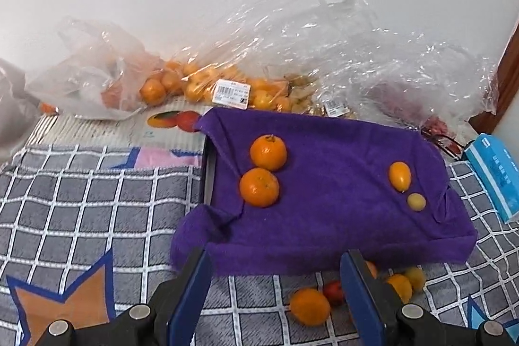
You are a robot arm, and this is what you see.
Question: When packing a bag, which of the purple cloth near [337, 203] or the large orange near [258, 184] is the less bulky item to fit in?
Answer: the large orange

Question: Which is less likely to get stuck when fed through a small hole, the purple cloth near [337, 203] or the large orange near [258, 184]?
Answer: the large orange

